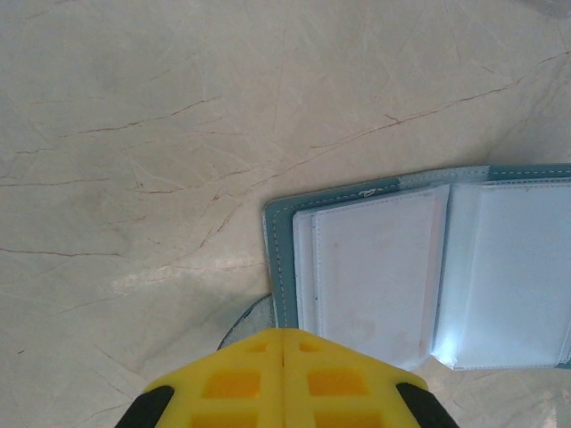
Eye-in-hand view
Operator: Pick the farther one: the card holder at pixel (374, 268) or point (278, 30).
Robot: The card holder at pixel (374, 268)
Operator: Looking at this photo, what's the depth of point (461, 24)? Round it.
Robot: 13 cm
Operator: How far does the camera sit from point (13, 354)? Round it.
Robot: 12 cm
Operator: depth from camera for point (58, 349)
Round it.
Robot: 12 cm
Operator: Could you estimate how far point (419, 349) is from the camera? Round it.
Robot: 17 cm
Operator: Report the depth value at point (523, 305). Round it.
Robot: 16 cm
